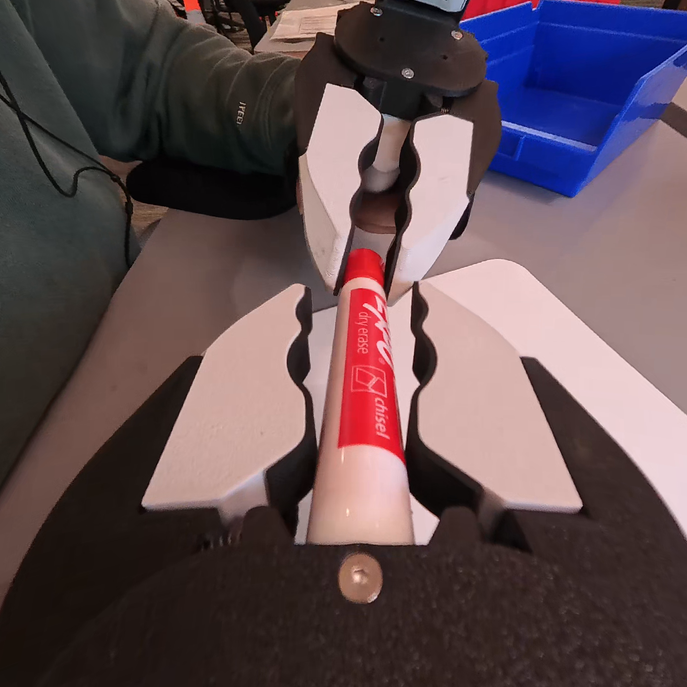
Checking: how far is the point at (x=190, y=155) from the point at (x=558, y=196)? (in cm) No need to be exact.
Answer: Best guess: 36 cm.
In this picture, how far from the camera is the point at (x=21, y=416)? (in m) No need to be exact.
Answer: Roughly 0.20 m from the viewpoint.
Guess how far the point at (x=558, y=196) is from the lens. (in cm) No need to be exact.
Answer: I'd estimate 34 cm.
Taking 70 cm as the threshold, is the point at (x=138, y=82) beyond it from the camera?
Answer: No.
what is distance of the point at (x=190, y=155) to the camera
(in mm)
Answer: Looks like 360 mm.
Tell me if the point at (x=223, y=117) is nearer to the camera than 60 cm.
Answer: Yes.
